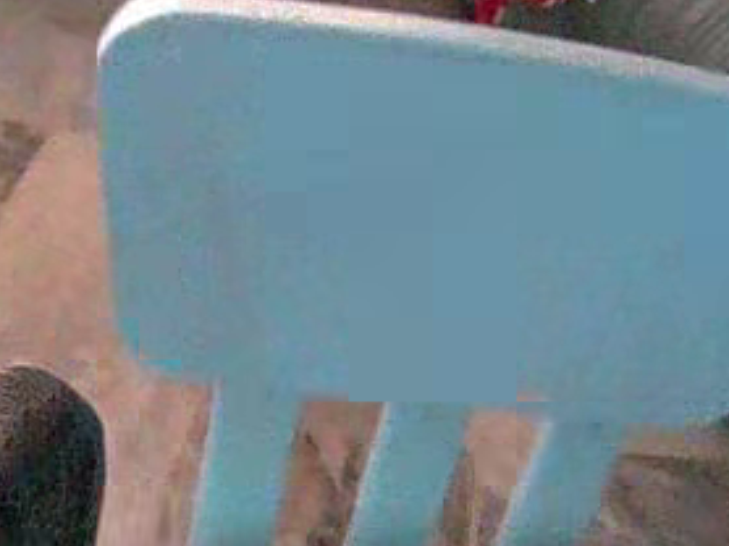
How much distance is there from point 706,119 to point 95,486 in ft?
1.387

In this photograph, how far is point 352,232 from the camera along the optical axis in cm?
48.4

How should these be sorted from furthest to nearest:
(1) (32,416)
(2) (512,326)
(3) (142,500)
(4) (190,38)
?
(3) (142,500) > (2) (512,326) > (4) (190,38) > (1) (32,416)

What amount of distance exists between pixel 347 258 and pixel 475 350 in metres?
0.085

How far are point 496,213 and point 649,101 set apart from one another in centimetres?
8.1

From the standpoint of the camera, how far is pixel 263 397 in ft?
1.746

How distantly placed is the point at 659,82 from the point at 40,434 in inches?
16.54

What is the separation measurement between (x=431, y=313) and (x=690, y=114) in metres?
0.146

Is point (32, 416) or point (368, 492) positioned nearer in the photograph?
point (32, 416)

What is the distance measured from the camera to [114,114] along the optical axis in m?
0.445

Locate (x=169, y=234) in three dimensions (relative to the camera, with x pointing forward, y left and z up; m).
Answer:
(0.474, 0.085, 0.016)

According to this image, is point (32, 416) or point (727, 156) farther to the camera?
point (727, 156)

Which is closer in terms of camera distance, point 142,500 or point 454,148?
point 454,148

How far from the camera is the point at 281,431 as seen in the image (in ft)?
1.800

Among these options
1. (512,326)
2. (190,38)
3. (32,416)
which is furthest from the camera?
(512,326)

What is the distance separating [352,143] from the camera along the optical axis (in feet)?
1.515

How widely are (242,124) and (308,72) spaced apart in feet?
0.115

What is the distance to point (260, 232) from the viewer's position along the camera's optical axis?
1.572 ft

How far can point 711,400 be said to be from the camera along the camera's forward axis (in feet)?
1.847

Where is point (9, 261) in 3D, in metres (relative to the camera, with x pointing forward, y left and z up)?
(1.252, 0.412, 0.012)

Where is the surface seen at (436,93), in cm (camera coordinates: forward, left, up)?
(45.6, -3.1, 7.4)

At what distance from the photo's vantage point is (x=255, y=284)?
1.618 ft

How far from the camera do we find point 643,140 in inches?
18.80
